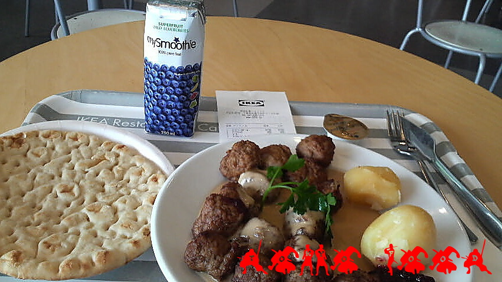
**Question:** distance camera the parsley sprig
Round it. Write numbers in words.
**Answer:** Forty-four centimetres

**Question:** Quick one: depth of the meatball at (x=220, y=215)? Round it. Write numbers in words.
**Answer:** Forty-two centimetres

**Question:** What distance is there between the boiled potato at (x=399, y=234) and the parsley sprig at (x=300, y=192)? Round it. Write numbers in words.
**Answer:** Seven centimetres

**Question:** What's the minimum gripper opening that fits around the meatball at (x=220, y=215)? Round it. Write numbers in words.
**Answer:** Four centimetres

**Question:** Estimate the true distance between the meatball at (x=220, y=215) and the fork at (x=417, y=156). Round it. Write numbers in words.
**Answer:** Twenty-one centimetres

